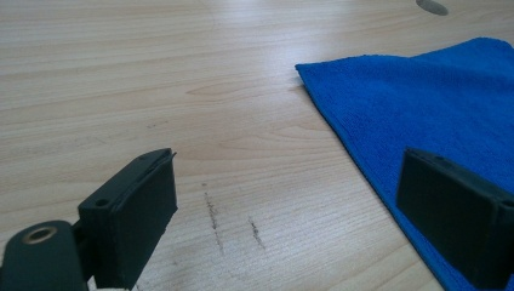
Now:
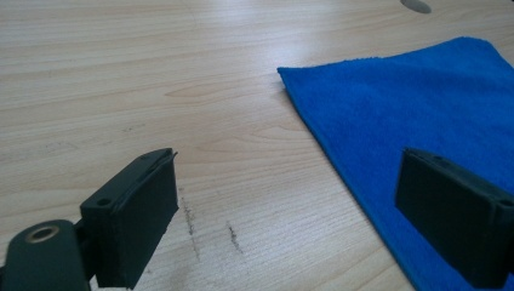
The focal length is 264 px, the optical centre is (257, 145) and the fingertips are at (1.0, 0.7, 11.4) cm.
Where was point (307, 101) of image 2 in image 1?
[325, 96]
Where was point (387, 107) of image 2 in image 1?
[404, 103]
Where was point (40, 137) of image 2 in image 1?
[70, 132]
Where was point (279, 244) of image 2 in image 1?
[300, 240]
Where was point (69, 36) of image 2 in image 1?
[94, 35]
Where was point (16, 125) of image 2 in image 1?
[47, 120]
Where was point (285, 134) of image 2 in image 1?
[304, 133]
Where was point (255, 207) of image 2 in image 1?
[276, 204]
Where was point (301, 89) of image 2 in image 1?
[319, 84]
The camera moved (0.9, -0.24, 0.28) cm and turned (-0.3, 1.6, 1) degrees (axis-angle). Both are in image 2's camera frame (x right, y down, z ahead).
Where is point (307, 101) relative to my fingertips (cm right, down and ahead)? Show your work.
Same point in image 1: (325, 96)
Lens distortion: small
With the camera's turn undone = (325, 96) rotated by (0.3, -1.6, -1) degrees = (316, 94)
Shift in x = 316 − 307 = 9 px, too small to triangulate
Estimated depth ≈ 22.0 cm
Right of the camera = (x − centre x) × depth ÷ focal length = (307 − 257) × 22.0 ÷ 264 = 4.2 cm
Down from the camera = (y − centre y) × depth ÷ focal length = (101 − 145) × 22.0 ÷ 264 = -3.7 cm
Offset = (right, down, depth) − fingertips = (4.2, -3.7, 22.0) − (1.0, 0.7, 11.4) = (3.2, -4.4, 10.6) cm
Would the fingertips close on that exact spot? no
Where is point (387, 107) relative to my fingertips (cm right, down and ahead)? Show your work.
Same point in image 1: (404, 103)
Lens distortion: small
With the camera's turn undone = (404, 103) rotated by (0.3, -1.6, -1) degrees = (394, 100)
Shift in x = 394 − 387 = 7 px, too small to triangulate
Estimated depth ≈ 23.2 cm
Right of the camera = (x − centre x) × depth ÷ focal length = (387 − 257) × 23.2 ÷ 264 = 11.4 cm
Down from the camera = (y − centre y) × depth ÷ focal length = (107 − 145) × 23.2 ÷ 264 = -3.3 cm
Offset = (right, down, depth) − fingertips = (11.4, -3.3, 23.2) − (1.0, 0.7, 11.4) = (10.4, -4.0, 11.8) cm
Would the fingertips close on that exact spot? no
